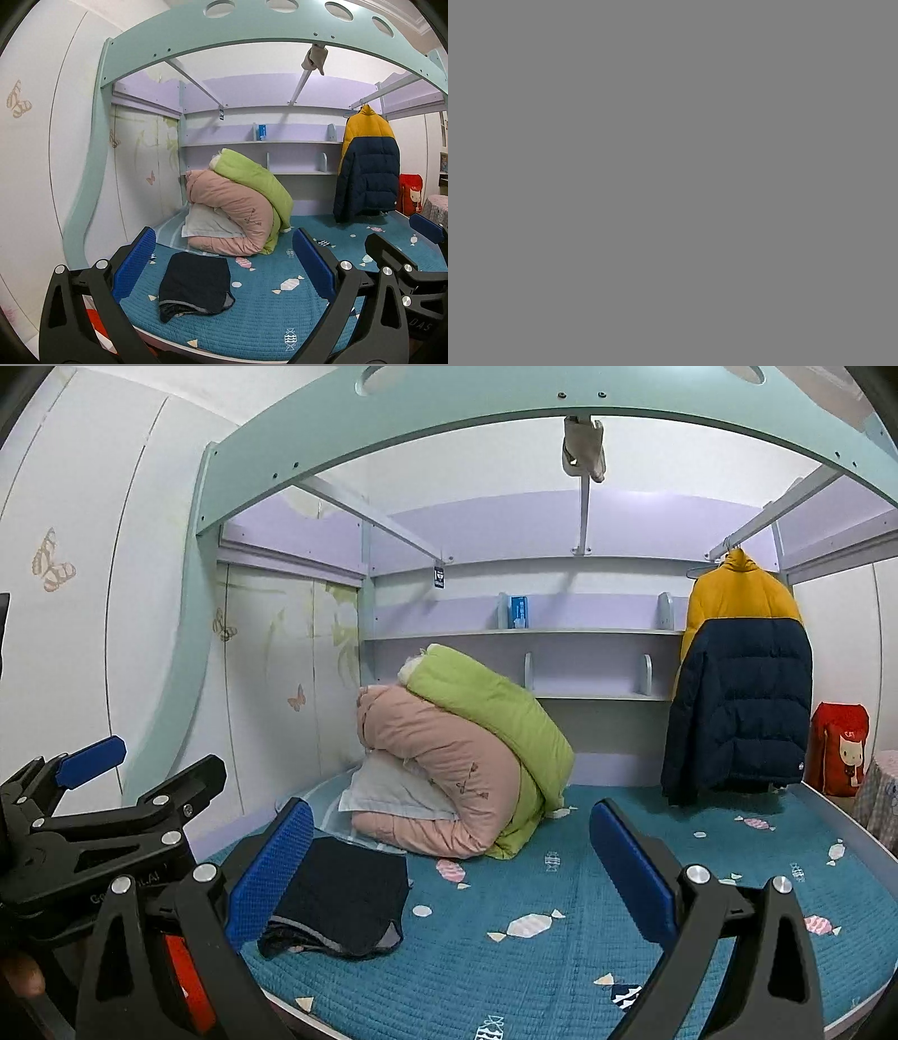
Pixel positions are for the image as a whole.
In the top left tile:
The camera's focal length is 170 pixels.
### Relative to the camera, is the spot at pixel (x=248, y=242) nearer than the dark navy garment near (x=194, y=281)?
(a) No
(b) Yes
(a) No

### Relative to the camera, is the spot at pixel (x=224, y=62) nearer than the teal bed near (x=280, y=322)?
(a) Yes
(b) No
(b) No

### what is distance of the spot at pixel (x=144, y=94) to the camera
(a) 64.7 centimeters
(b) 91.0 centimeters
(b) 91.0 centimeters

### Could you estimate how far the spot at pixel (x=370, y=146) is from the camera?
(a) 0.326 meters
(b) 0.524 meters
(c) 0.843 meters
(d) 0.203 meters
(c) 0.843 meters

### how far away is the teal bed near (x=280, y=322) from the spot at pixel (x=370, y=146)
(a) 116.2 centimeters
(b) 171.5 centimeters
(a) 116.2 centimeters

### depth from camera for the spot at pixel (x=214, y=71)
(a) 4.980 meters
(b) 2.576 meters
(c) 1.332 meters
(c) 1.332 meters

